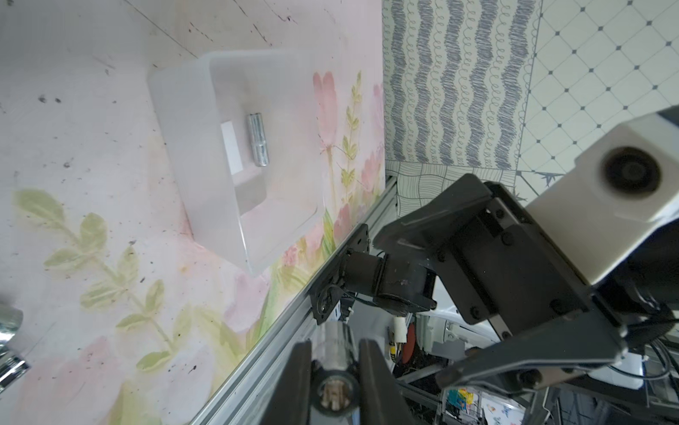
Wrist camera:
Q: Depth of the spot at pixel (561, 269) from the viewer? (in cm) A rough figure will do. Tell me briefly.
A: 16cm, roughly.
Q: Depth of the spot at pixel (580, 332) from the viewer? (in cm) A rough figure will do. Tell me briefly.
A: 14cm, roughly.
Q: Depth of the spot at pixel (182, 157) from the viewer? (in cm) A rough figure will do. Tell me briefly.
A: 20cm, roughly.
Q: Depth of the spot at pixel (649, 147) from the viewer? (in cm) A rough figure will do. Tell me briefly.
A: 11cm, roughly.
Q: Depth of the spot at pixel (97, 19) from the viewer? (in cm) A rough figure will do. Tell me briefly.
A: 16cm, roughly.
